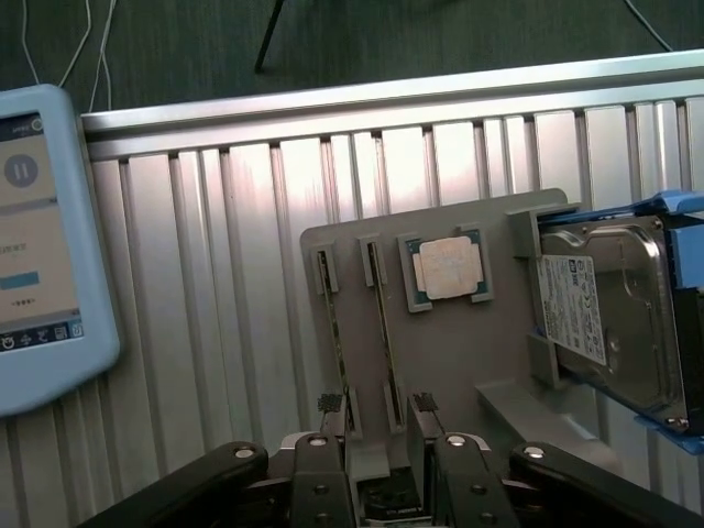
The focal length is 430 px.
Q: Where along the depth axis is the surface at [130, 168], counting from the camera? Report lengths in cm. Tell me briefly.
A: Depth: 33.8 cm.
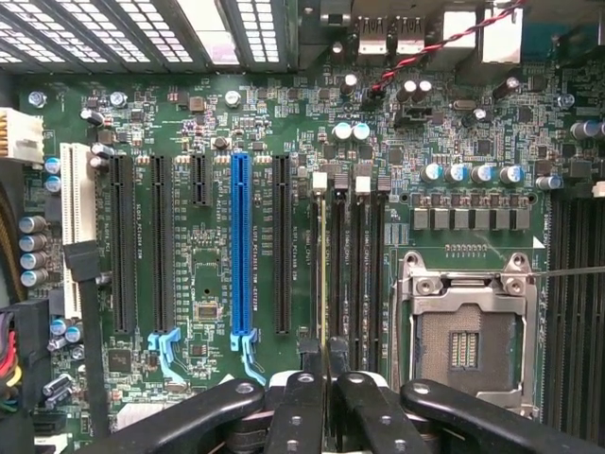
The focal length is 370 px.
Q: Where along the depth axis is the surface at [302, 331], counting from the camera? Report lengths in cm. Tell me briefly.
A: Depth: 19.5 cm.
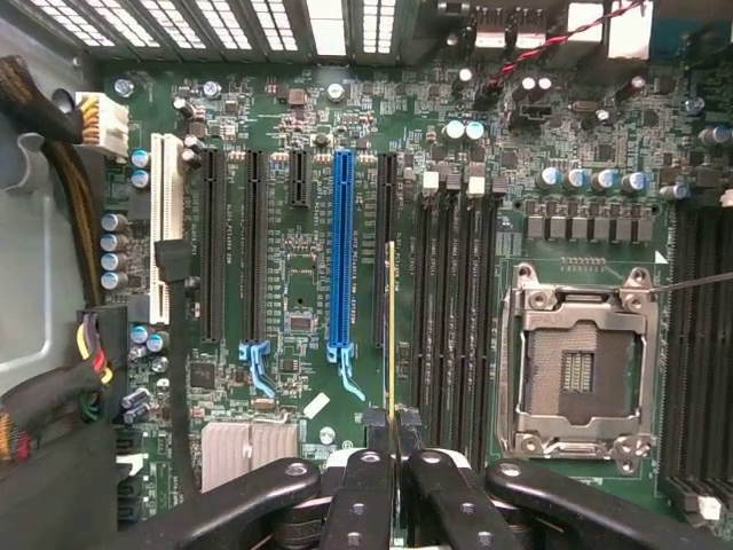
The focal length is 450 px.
Q: Where along the depth axis is the surface at [665, 391], counting from the camera? Report lengths in cm. Tell me briefly.
A: Depth: 21.8 cm.
